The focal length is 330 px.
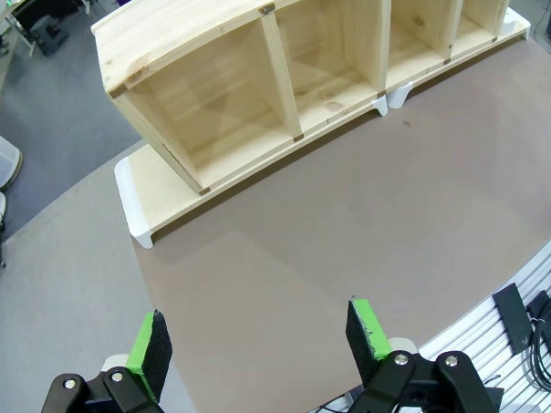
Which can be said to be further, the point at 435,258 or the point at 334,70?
the point at 334,70

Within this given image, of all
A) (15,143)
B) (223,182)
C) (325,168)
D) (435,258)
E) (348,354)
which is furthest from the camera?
(15,143)

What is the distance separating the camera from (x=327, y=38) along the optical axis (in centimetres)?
62.3

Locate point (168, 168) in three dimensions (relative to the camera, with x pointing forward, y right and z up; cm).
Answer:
(61.9, -20.9, 7.5)

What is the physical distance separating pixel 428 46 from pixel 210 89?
47.0 cm

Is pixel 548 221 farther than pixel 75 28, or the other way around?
pixel 75 28

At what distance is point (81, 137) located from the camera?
2013 mm

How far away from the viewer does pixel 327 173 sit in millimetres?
607

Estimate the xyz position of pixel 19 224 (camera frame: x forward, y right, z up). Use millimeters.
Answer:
(1848, -1818, -115)

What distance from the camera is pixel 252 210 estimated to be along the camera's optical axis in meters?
0.609

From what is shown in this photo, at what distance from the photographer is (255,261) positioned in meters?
0.569

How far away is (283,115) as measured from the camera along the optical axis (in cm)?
54.2

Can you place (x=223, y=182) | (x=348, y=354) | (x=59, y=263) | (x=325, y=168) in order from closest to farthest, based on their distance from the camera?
(x=348, y=354)
(x=223, y=182)
(x=325, y=168)
(x=59, y=263)

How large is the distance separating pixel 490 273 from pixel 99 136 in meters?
2.223

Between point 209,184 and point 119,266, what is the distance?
1.253m

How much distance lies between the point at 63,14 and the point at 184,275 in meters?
4.098

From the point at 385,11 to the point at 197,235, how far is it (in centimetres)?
50.4

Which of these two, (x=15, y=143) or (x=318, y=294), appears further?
(x=15, y=143)

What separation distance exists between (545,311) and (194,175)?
0.782 m

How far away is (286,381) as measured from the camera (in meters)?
0.477

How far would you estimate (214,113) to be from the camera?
2.064ft

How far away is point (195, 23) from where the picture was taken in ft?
1.110

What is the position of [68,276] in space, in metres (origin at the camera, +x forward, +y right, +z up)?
(1.594, -1.175, -0.391)
